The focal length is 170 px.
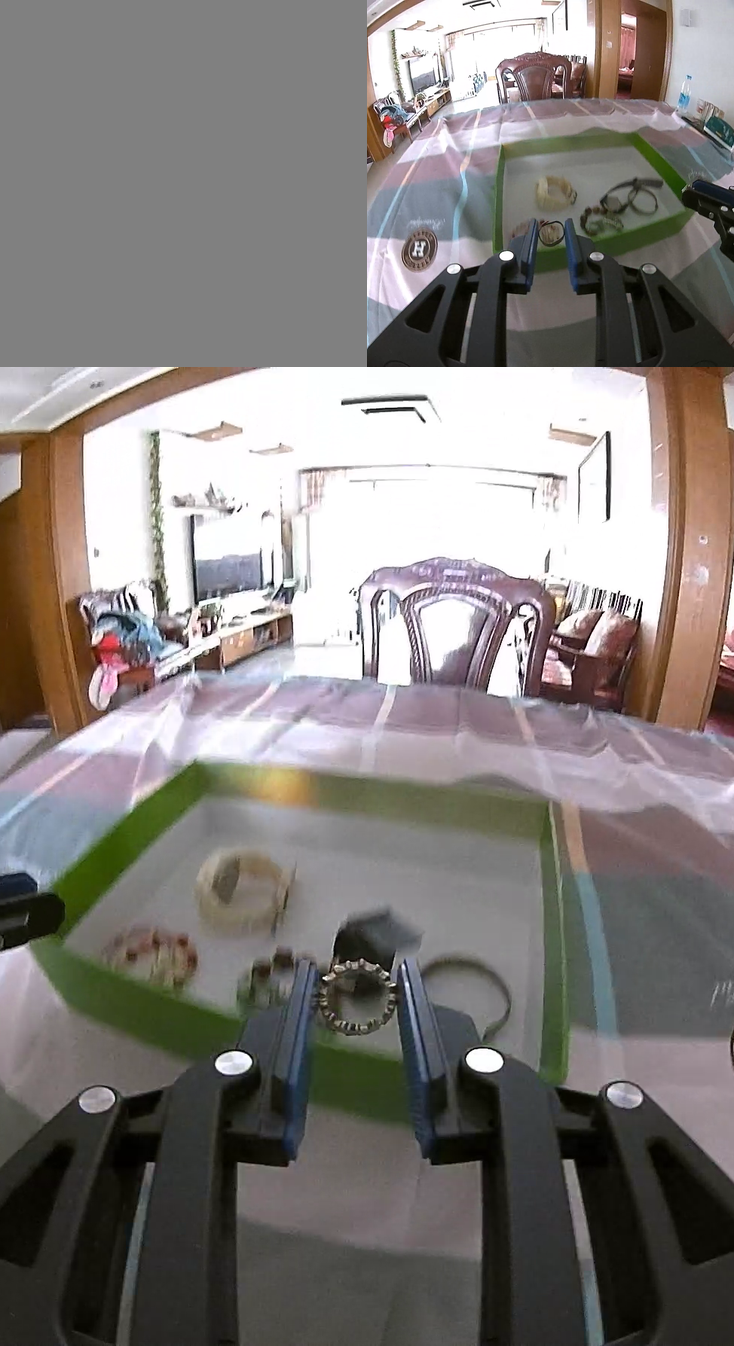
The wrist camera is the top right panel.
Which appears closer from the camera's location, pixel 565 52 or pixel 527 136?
pixel 527 136

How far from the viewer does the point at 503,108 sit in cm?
65.5

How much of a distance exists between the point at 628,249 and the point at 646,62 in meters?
3.384

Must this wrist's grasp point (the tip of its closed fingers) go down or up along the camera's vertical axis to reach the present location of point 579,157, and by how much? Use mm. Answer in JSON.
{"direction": "up", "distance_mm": 83}

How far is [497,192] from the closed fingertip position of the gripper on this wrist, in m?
0.107

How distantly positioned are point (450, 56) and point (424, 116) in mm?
2739

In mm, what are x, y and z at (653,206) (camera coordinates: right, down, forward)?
(182, 42, 267)

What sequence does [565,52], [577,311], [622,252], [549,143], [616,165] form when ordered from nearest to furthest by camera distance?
[577,311] < [622,252] < [549,143] < [616,165] < [565,52]

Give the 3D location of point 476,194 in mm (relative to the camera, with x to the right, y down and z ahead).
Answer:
(-138, 21, 301)

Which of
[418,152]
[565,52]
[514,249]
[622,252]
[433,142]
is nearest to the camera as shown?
[514,249]

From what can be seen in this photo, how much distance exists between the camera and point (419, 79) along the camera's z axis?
2658 millimetres

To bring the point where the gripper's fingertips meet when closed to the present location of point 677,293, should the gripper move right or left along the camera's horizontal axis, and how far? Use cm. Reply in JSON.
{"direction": "right", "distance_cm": 5.1}

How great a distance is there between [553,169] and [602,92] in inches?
85.45

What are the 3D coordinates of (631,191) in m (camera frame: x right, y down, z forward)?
(0.148, 0.016, 0.293)

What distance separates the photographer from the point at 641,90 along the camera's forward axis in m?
2.600

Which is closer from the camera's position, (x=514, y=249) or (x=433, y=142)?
(x=514, y=249)

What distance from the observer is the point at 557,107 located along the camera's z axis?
25.09 inches

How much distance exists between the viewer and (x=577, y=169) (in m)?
0.343

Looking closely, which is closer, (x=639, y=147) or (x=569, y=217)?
(x=569, y=217)

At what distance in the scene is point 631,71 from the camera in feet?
14.328

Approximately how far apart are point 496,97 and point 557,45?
82.13 inches

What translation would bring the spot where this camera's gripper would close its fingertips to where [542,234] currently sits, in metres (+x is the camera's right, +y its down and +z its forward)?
(-0.011, 0.040, 0.102)

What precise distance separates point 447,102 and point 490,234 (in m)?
5.065

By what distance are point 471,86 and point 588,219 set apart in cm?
490.3

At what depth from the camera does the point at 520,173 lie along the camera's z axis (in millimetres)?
333

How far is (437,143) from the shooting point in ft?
1.530

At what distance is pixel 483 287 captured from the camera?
55mm
